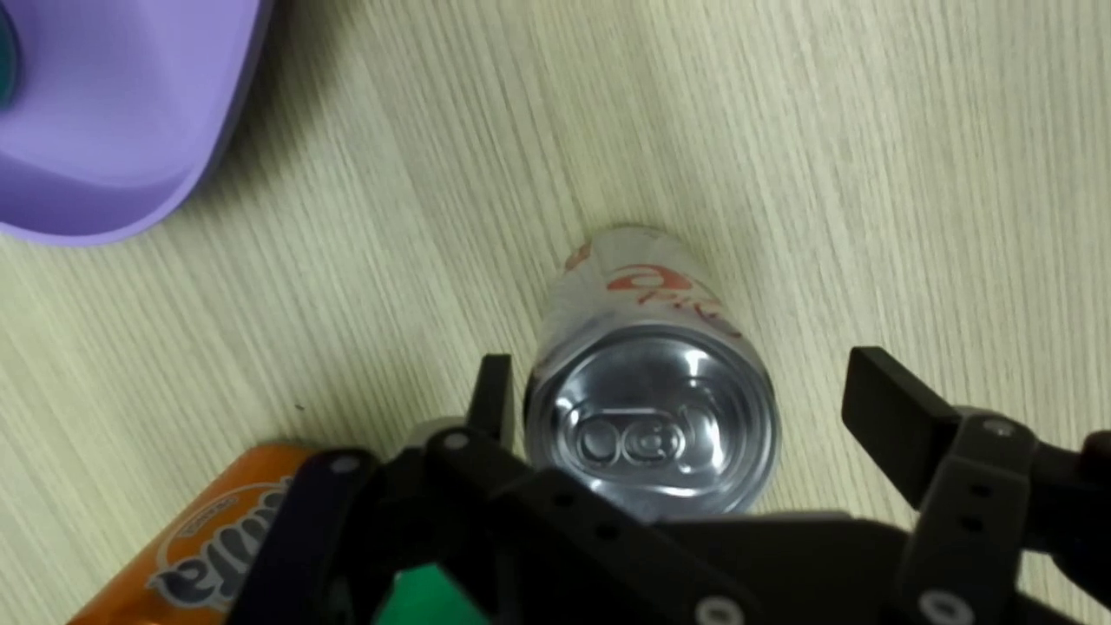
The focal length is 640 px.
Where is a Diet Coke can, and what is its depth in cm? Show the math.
Location: (647, 381)
Endpoints: (538, 348), (776, 403)
Span in pixels = sqrt((776 - 538)^2 + (403 - 348)^2) = 244 px
Physical span: about 5.4 cm
Distance = focal length * physical span / span in pixels = 640 * 5.4 / 244 = 14.2 cm
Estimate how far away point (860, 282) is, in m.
0.229
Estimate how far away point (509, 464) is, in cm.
10.6
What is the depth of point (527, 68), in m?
0.216
